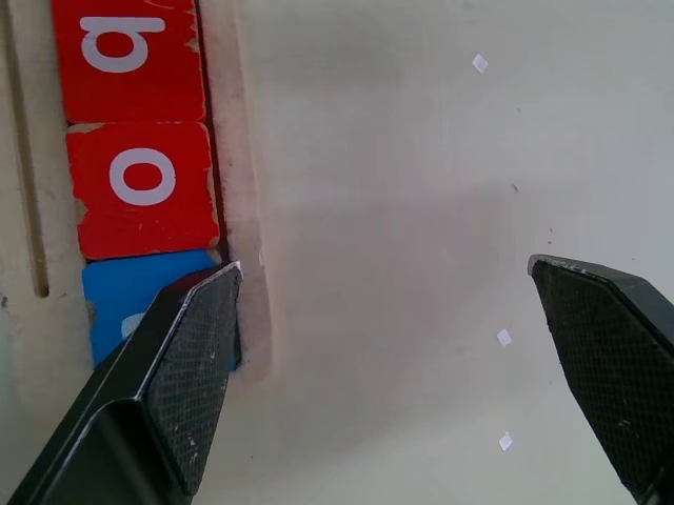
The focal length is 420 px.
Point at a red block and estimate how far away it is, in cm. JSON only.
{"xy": [141, 174], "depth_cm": 9.6}
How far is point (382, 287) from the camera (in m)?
0.120
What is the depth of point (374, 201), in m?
0.120
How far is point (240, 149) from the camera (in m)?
0.107
